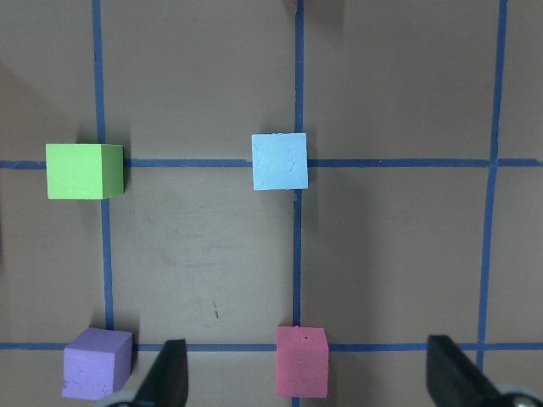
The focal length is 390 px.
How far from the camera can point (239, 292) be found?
0.501m

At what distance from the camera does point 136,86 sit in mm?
472

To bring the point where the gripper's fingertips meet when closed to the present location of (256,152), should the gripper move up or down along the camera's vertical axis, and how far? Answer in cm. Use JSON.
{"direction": "up", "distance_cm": 11.4}

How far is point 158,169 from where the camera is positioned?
483 millimetres

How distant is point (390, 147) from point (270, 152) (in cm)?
15.8

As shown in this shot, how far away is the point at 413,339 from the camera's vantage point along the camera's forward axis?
50.9 cm

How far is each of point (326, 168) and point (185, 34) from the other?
0.759 feet

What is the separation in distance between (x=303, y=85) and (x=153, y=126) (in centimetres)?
18.8

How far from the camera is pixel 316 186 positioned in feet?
1.596

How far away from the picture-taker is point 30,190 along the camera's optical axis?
19.10 inches

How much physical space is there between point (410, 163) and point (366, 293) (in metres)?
0.173

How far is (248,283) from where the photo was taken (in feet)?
1.641

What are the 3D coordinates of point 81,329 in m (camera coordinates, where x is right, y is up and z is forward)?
(-0.247, -0.160, 0.506)

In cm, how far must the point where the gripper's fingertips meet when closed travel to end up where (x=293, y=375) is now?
31.9

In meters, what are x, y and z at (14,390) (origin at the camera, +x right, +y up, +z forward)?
(-0.342, -0.245, 0.515)

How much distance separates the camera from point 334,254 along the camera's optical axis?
1.628 feet

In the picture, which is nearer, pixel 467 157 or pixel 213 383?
pixel 467 157

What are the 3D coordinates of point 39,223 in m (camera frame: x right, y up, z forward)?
(-0.292, -0.023, 0.490)

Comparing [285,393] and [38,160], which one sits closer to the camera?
[285,393]

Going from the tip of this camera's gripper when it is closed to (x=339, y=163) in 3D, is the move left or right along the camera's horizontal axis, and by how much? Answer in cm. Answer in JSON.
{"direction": "right", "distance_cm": 6.9}

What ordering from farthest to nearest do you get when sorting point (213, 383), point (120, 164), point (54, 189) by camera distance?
1. point (213, 383)
2. point (120, 164)
3. point (54, 189)

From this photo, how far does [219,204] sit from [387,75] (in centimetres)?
25.7

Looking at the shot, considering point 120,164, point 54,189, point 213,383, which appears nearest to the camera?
point 54,189

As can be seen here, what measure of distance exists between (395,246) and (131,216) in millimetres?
332

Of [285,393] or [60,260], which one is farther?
[60,260]

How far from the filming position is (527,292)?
1.649 ft

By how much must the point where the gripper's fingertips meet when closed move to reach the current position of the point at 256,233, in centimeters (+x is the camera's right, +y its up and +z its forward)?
(-3.4, 2.2, 33.3)
